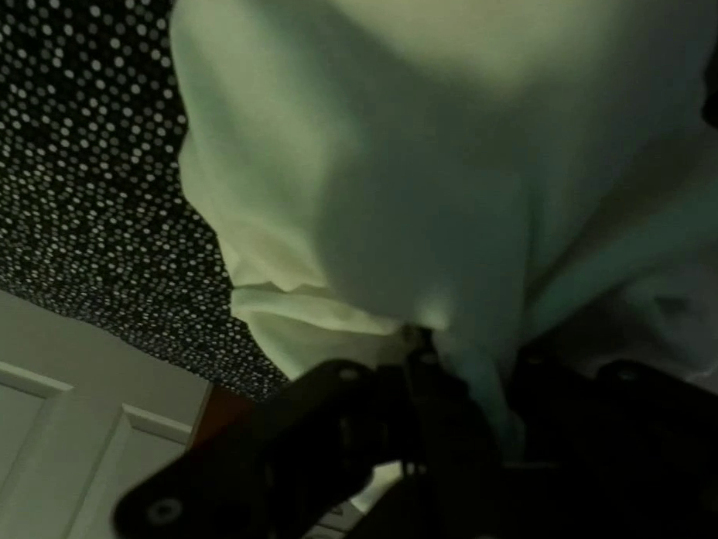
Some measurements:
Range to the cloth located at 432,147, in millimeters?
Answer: About 137 mm from the camera.
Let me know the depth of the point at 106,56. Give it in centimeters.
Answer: About 28.8 cm from the camera.
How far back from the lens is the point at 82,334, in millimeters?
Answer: It's roughly 1370 mm from the lens.
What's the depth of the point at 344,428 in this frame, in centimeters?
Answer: Approximately 11.6 cm.
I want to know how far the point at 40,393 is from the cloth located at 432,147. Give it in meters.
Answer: Close to 1.426 m.
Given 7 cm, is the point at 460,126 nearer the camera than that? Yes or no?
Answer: No.
